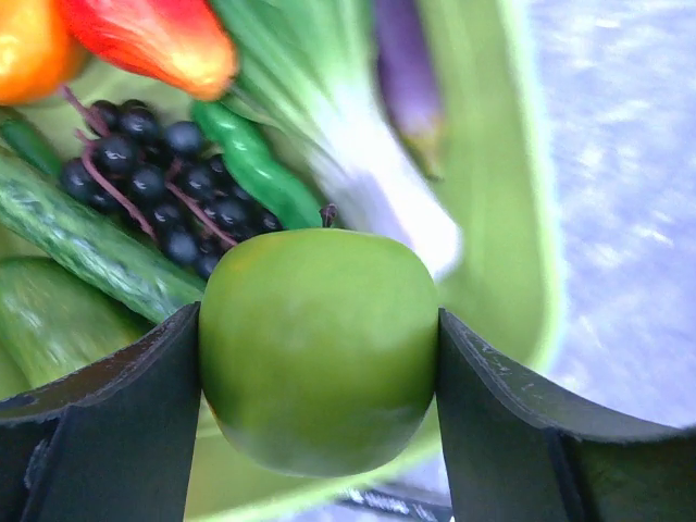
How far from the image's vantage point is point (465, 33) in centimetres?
23.7

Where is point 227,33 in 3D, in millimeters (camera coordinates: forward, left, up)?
(205, 53, 100)

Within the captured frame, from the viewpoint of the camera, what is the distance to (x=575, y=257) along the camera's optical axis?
0.318 meters

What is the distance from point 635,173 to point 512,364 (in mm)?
289

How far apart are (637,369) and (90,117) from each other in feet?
1.236

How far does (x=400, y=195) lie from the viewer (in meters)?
0.231

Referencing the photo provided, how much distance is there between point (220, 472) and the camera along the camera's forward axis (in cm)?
23.0

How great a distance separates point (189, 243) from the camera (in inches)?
9.11

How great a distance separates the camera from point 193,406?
0.387ft

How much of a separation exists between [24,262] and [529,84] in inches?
9.40

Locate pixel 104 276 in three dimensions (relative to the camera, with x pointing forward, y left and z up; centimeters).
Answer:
(20.5, 10.7, -0.7)

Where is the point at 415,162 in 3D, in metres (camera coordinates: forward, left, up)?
(0.266, -0.038, 0.056)

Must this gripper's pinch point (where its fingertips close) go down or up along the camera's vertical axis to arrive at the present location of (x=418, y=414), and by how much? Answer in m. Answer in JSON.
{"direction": "down", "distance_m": 0.022}

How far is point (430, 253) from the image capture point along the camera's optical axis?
0.235 metres

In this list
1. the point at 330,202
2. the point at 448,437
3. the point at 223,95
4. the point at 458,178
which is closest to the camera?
the point at 448,437

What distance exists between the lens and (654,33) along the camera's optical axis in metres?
0.315

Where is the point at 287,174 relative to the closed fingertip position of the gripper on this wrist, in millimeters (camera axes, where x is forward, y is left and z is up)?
(86, 23, 62)

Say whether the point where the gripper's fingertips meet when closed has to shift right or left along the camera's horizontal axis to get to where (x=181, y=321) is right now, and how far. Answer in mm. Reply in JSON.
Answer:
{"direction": "left", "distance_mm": 37}

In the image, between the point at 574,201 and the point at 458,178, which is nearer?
the point at 458,178

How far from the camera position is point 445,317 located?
13.2cm

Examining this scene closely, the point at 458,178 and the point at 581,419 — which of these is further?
the point at 458,178

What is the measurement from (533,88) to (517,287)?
0.327ft

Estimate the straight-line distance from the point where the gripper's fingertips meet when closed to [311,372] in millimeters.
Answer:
42

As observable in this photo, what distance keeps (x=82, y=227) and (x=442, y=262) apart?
0.167 meters

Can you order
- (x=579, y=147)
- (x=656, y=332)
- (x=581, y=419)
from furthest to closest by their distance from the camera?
1. (x=656, y=332)
2. (x=579, y=147)
3. (x=581, y=419)

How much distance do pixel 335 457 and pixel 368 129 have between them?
156 millimetres
